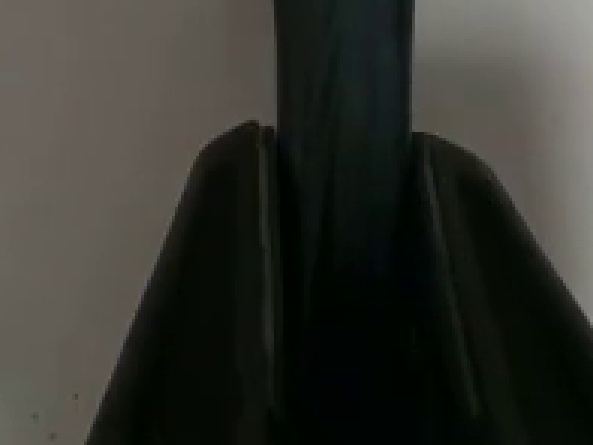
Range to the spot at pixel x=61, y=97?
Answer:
149 millimetres.
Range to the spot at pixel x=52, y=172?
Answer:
149 millimetres.
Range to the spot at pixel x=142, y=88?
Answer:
150 millimetres.
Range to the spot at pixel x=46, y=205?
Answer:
149 millimetres.
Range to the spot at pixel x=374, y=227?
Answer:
119 millimetres.
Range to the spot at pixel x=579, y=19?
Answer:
156 millimetres.
